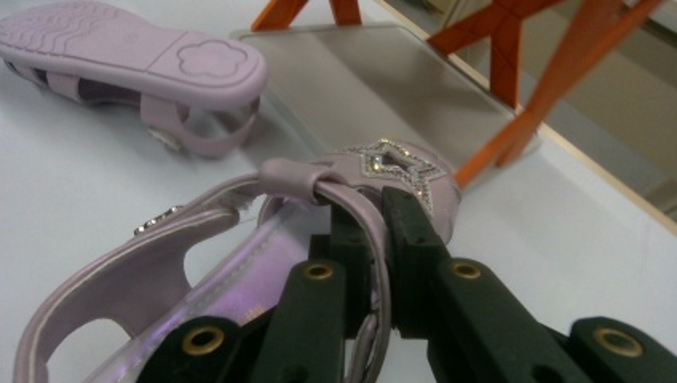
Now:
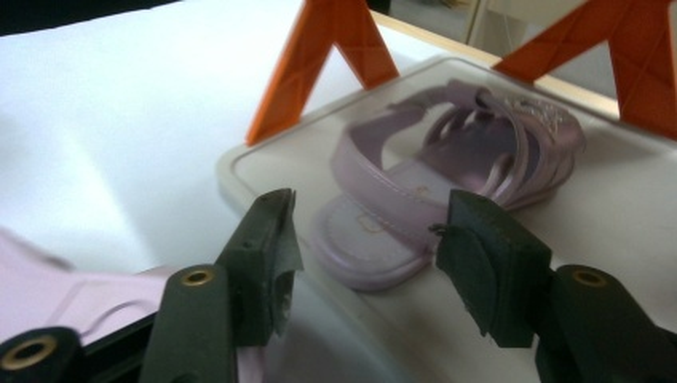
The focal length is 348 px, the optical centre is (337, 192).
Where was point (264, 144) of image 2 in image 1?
[262, 34]
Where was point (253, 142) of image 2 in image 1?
[255, 30]
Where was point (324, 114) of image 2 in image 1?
[305, 30]
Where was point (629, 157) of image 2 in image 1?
[484, 109]
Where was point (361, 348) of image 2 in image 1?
[301, 142]
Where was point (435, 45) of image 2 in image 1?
[393, 16]
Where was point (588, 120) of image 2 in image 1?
[472, 86]
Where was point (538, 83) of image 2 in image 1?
[452, 59]
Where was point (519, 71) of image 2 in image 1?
[441, 46]
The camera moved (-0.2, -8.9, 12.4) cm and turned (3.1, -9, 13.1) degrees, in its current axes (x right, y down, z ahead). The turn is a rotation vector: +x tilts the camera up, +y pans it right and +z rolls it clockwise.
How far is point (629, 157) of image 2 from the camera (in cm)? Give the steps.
Match in image 1: (484, 109)
Lens distortion: small
Without the rotation = (484, 109) rotated by (-3.1, 9, -13.1) degrees = (527, 83)
Disparity in x = 527 - 629 = -102 px
Pixels from centre = 527 - 337 = 190 px
Depth = (focal length * move right - pixels from centre * move ahead) / disparity = (348 * (-0.2) - 190 * 12.4) / (-102) = (-69.6 - 2356) / (-102) = -2425.6 / (-102) = 23.8 cm
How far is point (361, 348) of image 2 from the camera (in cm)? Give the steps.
Match in image 1: (301, 142)
Lens distortion: small
Without the rotation = (301, 142) rotated by (-3.1, 9, -13.1) degrees = (347, 164)
Disparity in y = 164 - 348 = -184 px
Pixels from centre = 164 - 192 = -28 px
Depth = (focal length * move down - pixels from centre * move ahead) / disparity = (348 * (-8.9) - (-28) * 12.4) / (-184) = (-3097.2 - (-347.2)) / (-184) = -2750 / (-184) = 14.9 cm
